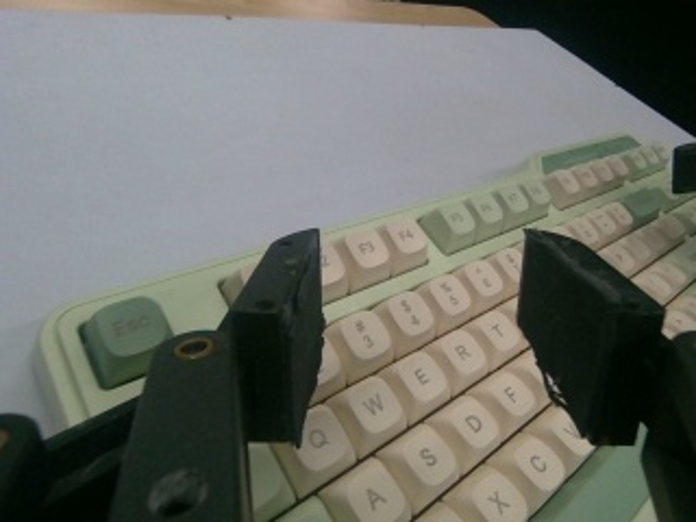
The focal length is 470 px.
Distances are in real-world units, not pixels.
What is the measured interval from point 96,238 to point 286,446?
11.8cm

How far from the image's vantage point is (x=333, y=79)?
325mm

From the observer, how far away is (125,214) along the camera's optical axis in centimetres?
19.4

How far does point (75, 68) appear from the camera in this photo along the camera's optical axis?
0.25 m

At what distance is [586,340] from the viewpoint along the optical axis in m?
0.08

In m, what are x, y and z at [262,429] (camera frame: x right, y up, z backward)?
(-0.014, -0.028, -0.079)

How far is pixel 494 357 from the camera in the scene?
154mm

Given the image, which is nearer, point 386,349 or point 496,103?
point 386,349

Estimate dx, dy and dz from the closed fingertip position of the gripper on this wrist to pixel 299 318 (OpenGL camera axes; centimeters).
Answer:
(-2.4, -0.8, 2.8)

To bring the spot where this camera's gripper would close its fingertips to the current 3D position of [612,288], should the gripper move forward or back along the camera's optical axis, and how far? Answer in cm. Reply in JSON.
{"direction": "back", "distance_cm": 3.7}

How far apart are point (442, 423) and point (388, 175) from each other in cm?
16.2

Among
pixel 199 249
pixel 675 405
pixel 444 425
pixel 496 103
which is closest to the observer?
pixel 675 405

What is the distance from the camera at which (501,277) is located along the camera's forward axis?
0.18m

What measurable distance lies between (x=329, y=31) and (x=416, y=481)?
0.36 m

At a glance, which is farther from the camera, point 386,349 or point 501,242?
point 501,242

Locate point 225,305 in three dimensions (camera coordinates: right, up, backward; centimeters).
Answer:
(-3.6, -1.3, -14.1)

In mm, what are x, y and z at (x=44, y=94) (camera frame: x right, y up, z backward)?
(-144, 79, -232)

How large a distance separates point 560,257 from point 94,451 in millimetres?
82

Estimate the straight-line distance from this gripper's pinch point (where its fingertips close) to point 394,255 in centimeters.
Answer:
5.6

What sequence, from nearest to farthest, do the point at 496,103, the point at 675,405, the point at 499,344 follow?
the point at 675,405 < the point at 499,344 < the point at 496,103

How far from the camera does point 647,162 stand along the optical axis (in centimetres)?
28.4

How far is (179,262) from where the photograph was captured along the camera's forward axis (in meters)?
0.18

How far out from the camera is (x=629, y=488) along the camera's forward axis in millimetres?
137

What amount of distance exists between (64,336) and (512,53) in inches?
19.15

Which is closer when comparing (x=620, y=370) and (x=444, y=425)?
(x=620, y=370)

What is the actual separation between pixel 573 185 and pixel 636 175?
0.07 meters

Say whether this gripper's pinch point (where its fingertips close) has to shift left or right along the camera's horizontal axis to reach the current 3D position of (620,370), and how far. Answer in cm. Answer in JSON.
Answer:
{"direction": "right", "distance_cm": 2.6}
